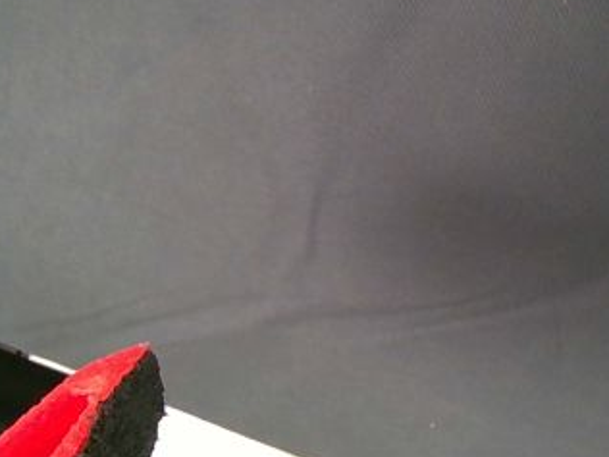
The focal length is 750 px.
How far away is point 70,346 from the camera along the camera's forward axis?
0.26 metres

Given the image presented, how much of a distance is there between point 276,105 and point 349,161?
24mm

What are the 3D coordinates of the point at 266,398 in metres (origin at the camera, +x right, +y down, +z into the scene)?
(-0.011, 0.055, 0.250)

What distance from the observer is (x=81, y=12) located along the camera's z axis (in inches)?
7.54

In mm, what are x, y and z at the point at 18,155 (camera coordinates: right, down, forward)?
(-79, -21, 219)

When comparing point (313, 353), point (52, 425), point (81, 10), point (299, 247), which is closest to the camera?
point (52, 425)

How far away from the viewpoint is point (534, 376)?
220mm

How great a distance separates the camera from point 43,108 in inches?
8.24

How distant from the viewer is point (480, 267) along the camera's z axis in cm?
20.4

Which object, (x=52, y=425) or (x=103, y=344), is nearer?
(x=52, y=425)

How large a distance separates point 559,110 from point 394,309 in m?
0.08

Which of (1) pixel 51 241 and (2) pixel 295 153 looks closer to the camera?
(2) pixel 295 153

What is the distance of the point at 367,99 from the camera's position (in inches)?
7.32

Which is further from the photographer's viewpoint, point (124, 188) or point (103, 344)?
point (103, 344)

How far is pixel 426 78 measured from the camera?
0.588 ft

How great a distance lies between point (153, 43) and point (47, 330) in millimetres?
109

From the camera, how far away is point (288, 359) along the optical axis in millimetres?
239

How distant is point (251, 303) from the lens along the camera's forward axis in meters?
0.23

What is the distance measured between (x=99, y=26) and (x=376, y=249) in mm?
92

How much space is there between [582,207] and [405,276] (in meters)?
0.05

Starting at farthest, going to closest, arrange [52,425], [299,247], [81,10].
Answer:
1. [299,247]
2. [81,10]
3. [52,425]

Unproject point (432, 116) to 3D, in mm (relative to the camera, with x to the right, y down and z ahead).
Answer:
(32, -28, 184)

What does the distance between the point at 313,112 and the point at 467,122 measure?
3.9 cm
